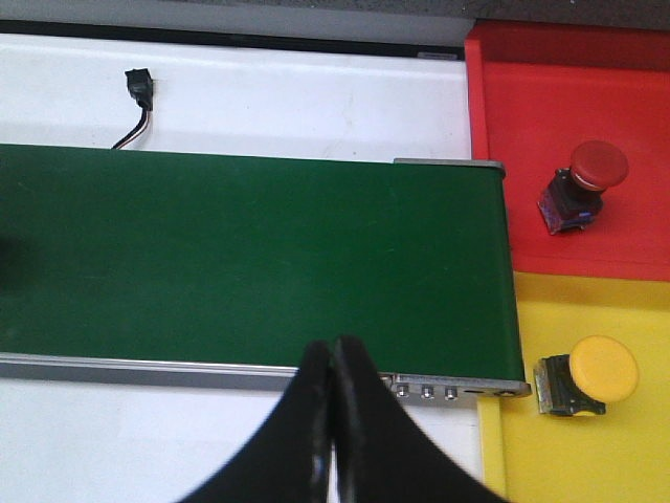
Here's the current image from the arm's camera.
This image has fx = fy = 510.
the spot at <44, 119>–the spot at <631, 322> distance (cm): 51.4
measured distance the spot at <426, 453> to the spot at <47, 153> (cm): 37.2
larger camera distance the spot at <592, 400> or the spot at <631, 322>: spot at <631, 322>
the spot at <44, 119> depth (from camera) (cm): 46.6
